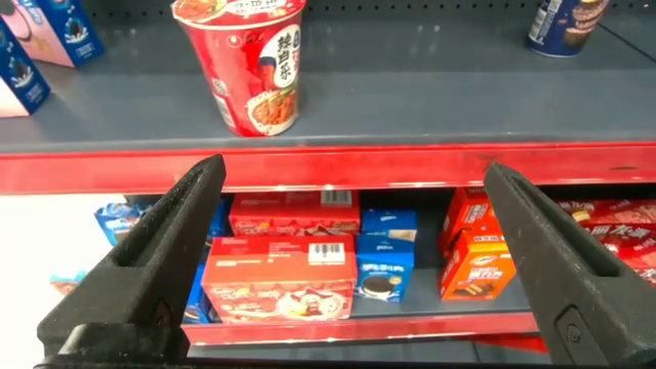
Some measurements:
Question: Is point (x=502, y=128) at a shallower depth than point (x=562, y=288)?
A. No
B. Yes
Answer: A.

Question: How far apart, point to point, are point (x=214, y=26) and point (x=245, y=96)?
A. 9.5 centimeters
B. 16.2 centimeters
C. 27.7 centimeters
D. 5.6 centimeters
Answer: D.

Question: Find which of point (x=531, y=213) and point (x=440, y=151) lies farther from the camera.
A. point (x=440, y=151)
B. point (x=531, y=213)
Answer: A.

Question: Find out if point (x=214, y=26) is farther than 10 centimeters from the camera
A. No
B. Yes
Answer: B.

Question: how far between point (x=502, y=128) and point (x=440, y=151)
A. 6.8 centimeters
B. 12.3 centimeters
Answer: A.

